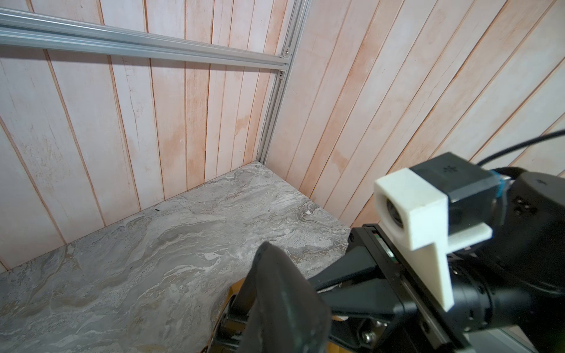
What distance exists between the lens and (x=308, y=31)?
60.0 cm

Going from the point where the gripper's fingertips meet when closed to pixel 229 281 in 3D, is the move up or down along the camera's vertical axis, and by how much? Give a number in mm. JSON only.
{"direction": "down", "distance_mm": 160}

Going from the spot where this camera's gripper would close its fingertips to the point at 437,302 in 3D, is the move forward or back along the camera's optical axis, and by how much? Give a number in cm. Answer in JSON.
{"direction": "forward", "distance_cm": 2.1}

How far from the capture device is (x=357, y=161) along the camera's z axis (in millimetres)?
653

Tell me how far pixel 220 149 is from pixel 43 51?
39.6cm

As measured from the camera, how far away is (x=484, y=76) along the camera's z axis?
1.452 ft

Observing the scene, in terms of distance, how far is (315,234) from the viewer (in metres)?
0.618

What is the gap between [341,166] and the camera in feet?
2.250

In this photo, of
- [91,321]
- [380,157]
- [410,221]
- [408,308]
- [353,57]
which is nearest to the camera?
[410,221]

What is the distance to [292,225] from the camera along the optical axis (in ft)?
2.021

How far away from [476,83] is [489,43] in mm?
75

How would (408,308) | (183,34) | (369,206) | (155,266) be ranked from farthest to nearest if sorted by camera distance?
(369,206) → (155,266) → (183,34) → (408,308)

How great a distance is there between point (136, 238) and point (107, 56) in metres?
0.343

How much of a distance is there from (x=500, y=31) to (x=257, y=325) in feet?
2.207

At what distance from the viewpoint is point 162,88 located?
40.9 centimetres

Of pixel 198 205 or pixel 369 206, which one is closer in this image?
pixel 198 205

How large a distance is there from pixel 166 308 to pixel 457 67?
79.3 cm

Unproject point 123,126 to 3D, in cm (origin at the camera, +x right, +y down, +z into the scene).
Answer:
(-30.0, -9.9, 38.7)

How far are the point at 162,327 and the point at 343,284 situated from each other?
372 millimetres

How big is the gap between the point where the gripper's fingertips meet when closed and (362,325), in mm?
72

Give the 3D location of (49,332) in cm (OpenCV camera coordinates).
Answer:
(-35.8, 22.4, 30.8)

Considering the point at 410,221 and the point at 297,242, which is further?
the point at 297,242

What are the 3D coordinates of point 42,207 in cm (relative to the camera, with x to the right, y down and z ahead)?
(-41.1, 4.4, 34.5)

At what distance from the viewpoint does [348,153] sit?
657mm

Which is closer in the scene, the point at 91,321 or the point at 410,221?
the point at 410,221

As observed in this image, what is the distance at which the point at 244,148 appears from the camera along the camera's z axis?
28.65 inches

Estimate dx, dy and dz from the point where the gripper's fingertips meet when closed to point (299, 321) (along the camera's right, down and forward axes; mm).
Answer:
(7, -7, -31)
